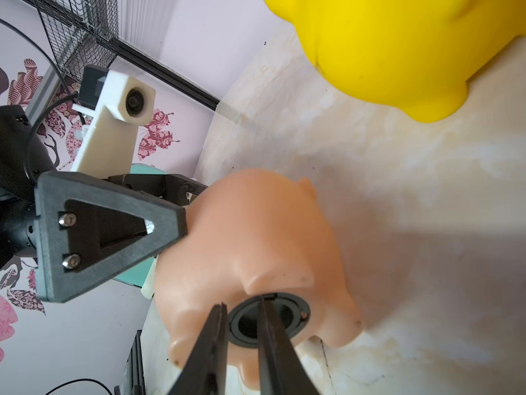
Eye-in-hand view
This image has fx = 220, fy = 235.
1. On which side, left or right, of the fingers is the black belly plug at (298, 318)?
right
